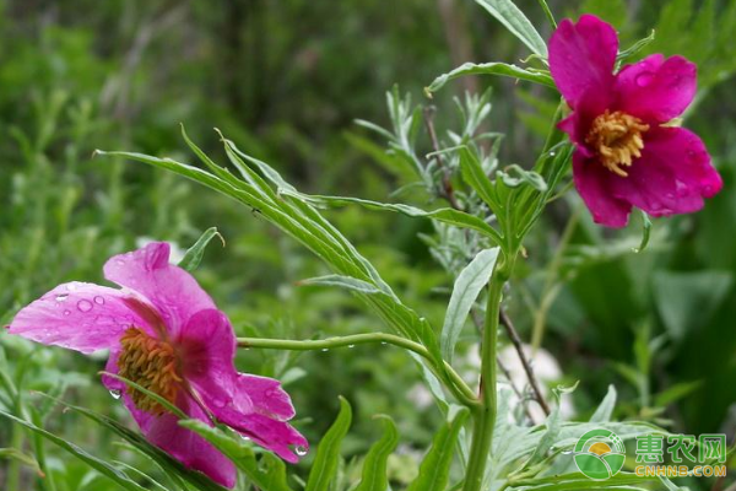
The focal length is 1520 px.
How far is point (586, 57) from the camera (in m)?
0.446
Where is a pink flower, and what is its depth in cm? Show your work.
Position in the image: (166, 357)
Edge pixels: (65, 284), (296, 460)
Size in pixels = sqrt((296 - 65)**2 + (460 - 284)**2) = 290 px
Actual size ~ 8.5 cm
Depth = focal length * actual size / size in pixels = 1520 * 8.5 / 290 = 44.6 cm
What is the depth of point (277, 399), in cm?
44.3
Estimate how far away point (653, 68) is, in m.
0.463
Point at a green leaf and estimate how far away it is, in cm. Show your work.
Position in the image: (410, 210)
Edge pixels: (285, 193), (498, 235)
Size in pixels = sqrt((498 - 285)**2 + (235 - 193)**2) = 217 px
Actual size ~ 6.4 cm
Depth = focal length * actual size / size in pixels = 1520 * 6.4 / 217 = 44.8 cm
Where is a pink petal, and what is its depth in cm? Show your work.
Position in the image: (77, 317)
Edge pixels: (10, 324), (142, 318)
Size in pixels = sqrt((142 - 10)**2 + (324 - 318)**2) = 132 px
Actual size ~ 3.9 cm
Depth = focal length * actual size / size in pixels = 1520 * 3.9 / 132 = 44.9 cm
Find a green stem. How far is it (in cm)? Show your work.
Position in the image: (371, 338)
Edge pixels: (238, 338), (471, 389)
Size in pixels = sqrt((471 - 238)**2 + (389 - 338)**2) = 239 px
Actual size ~ 7.1 cm
Depth = focal length * actual size / size in pixels = 1520 * 7.1 / 239 = 45.2 cm
